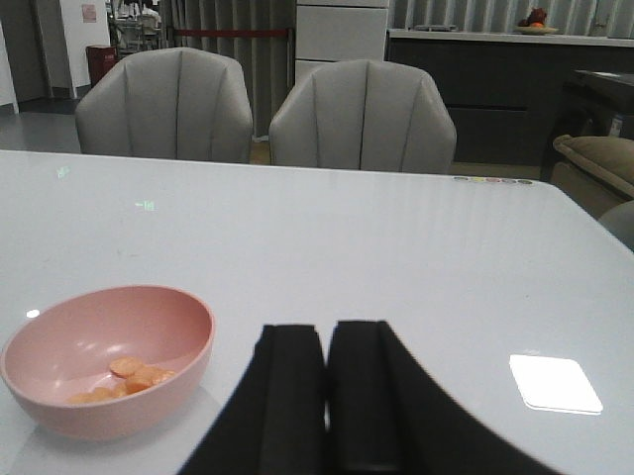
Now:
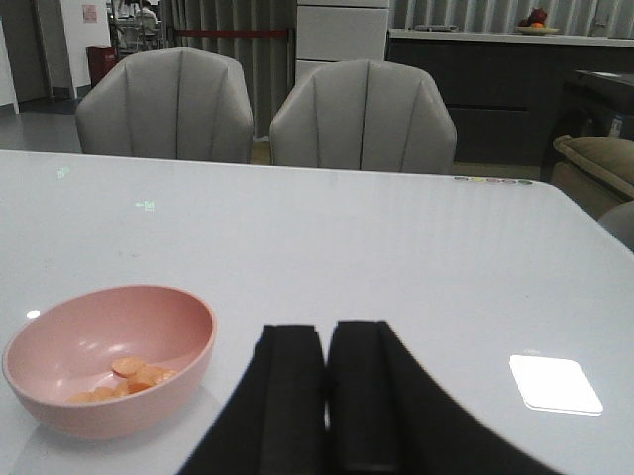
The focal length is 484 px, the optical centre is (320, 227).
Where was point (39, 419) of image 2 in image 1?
[36, 420]
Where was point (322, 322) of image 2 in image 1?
[322, 322]
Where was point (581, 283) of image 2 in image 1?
[581, 283]
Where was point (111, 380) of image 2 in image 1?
[109, 380]
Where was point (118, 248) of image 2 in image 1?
[117, 248]
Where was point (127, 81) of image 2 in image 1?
[126, 81]
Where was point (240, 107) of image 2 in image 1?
[239, 107]
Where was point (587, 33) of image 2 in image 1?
[587, 33]
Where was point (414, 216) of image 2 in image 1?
[414, 215]
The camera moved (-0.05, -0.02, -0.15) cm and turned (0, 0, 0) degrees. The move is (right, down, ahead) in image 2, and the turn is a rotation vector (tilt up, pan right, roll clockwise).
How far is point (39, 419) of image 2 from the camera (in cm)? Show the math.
In image 1: (36, 420)
Lens distortion: small
Corrected for the turn = (36, 420) rotated by (0, 0, 0) degrees = (36, 420)
Shift in x = 36 − 39 = -3 px, too small to triangulate
Depth ≈ 29.6 cm
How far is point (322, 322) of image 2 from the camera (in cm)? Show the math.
In image 1: (322, 322)
Lens distortion: small
Corrected for the turn = (322, 322) rotated by (0, 0, 0) degrees = (322, 322)
Shift in x = 322 − 322 = 0 px, too small to triangulate
Depth ≈ 45.7 cm
